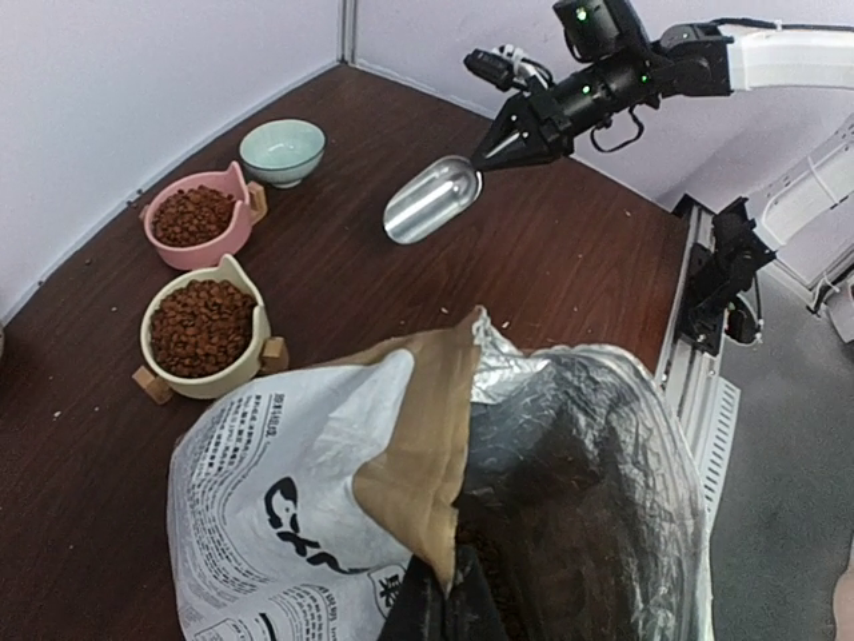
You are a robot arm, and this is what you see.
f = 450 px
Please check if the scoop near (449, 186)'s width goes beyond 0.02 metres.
Yes.
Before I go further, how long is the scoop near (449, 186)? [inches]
Around 4.4 inches, longest side.
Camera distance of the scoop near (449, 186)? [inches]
Looks like 17.4 inches.
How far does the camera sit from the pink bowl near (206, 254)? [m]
About 0.430 metres from the camera.
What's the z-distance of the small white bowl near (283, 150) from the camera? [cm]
It's 55.0 centimetres away.
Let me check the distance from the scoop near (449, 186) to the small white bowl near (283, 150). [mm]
Straight line: 264 millimetres.
